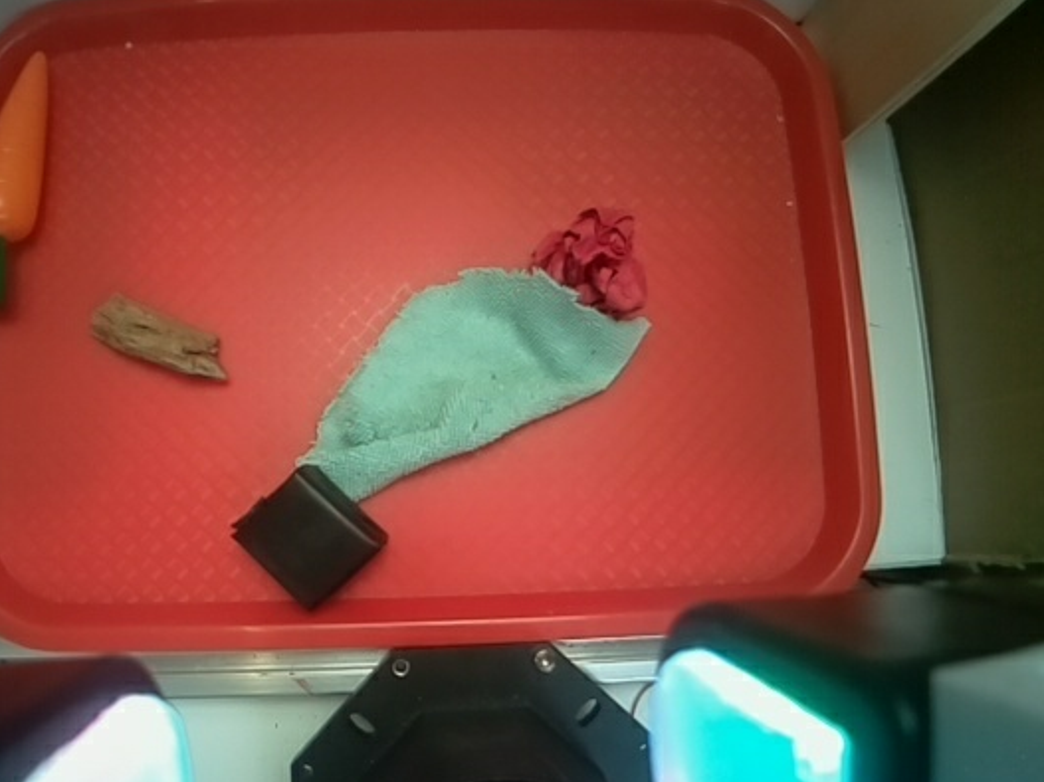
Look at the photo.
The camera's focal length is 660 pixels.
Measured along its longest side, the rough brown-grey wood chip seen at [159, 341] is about 6 centimeters.
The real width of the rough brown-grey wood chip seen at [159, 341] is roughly 2 centimeters.
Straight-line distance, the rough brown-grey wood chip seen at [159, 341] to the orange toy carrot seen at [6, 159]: 11 centimeters.
